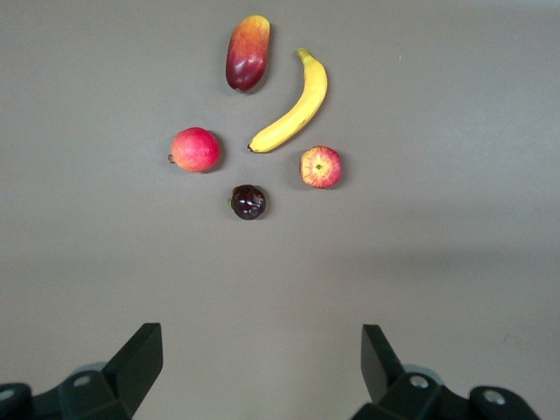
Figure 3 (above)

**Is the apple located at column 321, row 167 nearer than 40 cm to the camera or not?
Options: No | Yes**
No

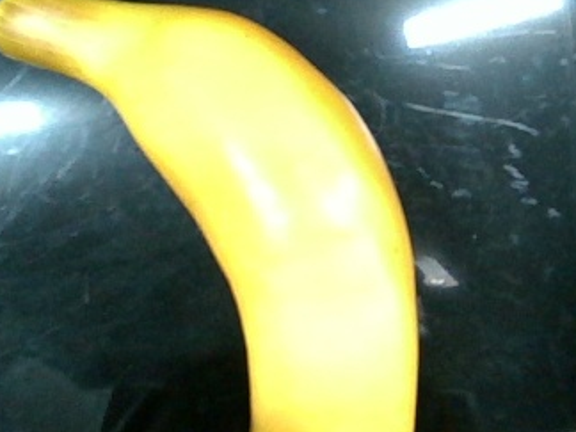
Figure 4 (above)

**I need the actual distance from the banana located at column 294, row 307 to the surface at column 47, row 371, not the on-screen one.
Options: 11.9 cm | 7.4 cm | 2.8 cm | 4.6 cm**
7.4 cm

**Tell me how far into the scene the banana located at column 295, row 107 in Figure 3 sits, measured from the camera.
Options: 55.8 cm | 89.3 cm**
55.8 cm

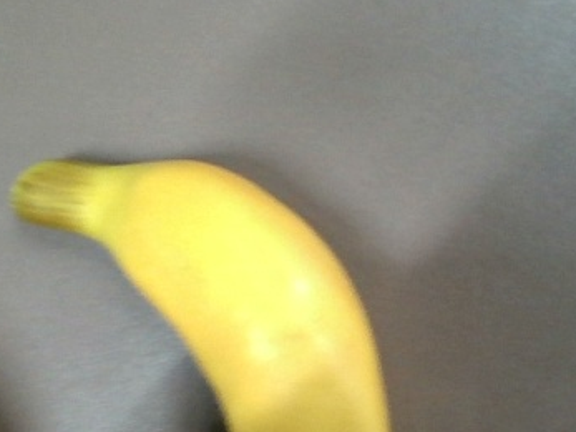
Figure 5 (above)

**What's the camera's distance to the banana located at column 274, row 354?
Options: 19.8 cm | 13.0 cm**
13.0 cm

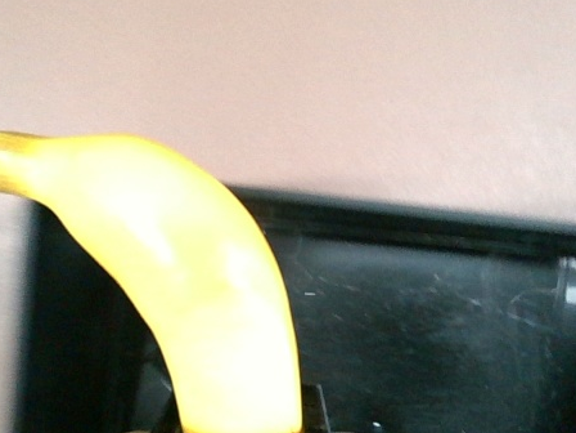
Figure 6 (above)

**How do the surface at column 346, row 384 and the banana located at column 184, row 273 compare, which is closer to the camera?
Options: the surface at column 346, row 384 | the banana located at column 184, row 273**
the banana located at column 184, row 273

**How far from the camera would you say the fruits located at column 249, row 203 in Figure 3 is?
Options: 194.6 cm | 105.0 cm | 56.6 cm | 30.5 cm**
56.6 cm

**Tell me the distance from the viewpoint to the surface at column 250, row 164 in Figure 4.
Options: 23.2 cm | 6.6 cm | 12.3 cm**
12.3 cm

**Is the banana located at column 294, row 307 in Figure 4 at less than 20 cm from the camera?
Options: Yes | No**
Yes

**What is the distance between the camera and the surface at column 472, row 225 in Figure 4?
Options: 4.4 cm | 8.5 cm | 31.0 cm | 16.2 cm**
16.2 cm

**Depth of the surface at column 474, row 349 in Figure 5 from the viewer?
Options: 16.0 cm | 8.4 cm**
16.0 cm

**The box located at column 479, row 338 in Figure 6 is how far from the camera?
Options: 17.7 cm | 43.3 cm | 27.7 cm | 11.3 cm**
27.7 cm

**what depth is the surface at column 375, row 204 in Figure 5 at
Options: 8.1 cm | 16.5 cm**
16.5 cm

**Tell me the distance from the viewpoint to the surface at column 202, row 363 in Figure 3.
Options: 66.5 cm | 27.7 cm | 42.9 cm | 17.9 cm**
66.5 cm

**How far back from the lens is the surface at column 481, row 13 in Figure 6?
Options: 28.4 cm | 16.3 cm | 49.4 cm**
28.4 cm

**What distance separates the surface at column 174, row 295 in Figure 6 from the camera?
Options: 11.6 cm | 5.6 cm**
11.6 cm

